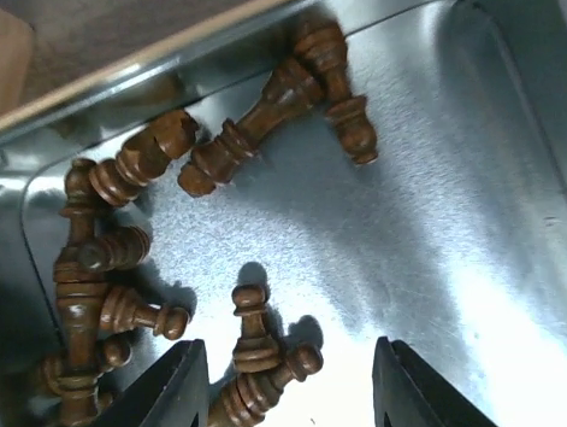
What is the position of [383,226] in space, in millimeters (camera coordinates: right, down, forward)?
(34, 4, 159)

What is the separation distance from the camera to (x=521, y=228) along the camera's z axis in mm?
151

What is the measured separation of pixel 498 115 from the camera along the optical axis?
151mm

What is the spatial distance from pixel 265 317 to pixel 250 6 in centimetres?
10.1

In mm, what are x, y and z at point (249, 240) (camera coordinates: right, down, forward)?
(-12, 9, 166)

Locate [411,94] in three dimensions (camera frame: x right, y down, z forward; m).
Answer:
(0.043, -0.040, 0.156)

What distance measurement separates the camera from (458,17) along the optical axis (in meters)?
0.150

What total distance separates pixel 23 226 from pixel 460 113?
0.533 feet

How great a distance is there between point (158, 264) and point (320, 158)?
2.73 inches

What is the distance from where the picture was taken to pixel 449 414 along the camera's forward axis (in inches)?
2.53

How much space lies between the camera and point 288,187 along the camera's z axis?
0.535 ft

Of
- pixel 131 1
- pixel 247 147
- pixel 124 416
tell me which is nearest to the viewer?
pixel 124 416

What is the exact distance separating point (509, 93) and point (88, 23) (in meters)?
0.152

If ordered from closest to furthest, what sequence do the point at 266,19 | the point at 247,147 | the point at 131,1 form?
the point at 266,19, the point at 247,147, the point at 131,1

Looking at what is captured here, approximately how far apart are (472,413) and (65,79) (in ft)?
0.568

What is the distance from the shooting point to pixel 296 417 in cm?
16.7

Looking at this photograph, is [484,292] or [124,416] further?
[484,292]

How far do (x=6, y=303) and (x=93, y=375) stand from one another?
0.127ft

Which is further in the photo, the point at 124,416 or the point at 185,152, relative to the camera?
the point at 185,152

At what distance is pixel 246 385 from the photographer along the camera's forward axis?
0.152 meters

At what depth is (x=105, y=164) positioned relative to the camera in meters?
0.153

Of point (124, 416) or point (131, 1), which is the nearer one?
point (124, 416)

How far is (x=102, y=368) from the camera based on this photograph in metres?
0.159
